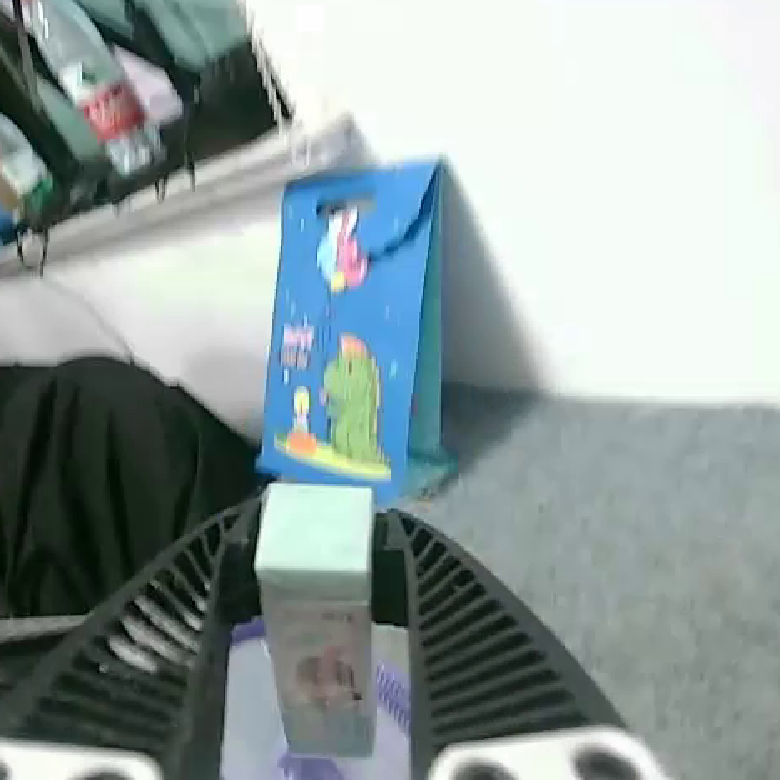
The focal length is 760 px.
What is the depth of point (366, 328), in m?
0.613
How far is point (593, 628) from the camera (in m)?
0.388
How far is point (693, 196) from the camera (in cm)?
46.4
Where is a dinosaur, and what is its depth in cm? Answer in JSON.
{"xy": [353, 406], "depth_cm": 62.2}
